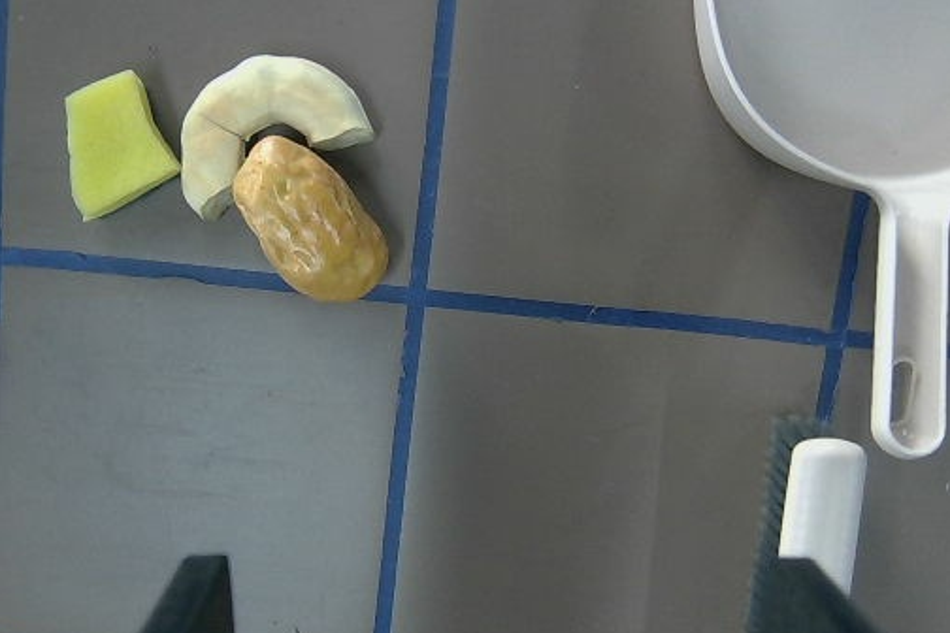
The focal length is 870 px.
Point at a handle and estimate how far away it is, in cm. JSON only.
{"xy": [915, 228], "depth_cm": 41.7}
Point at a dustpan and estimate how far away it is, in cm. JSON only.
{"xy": [860, 44], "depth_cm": 47.4}
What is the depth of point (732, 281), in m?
0.493
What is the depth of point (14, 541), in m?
0.504
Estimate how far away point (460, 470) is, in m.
0.500
